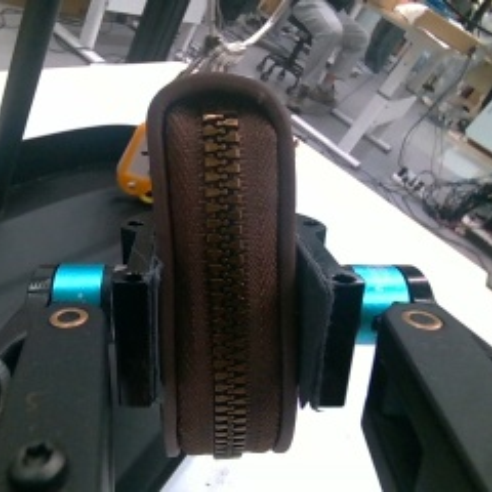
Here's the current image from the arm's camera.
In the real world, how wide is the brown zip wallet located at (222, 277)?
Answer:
27 mm.
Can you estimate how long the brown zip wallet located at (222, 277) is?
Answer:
80 mm.
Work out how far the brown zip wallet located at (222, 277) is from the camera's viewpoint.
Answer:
92 mm.
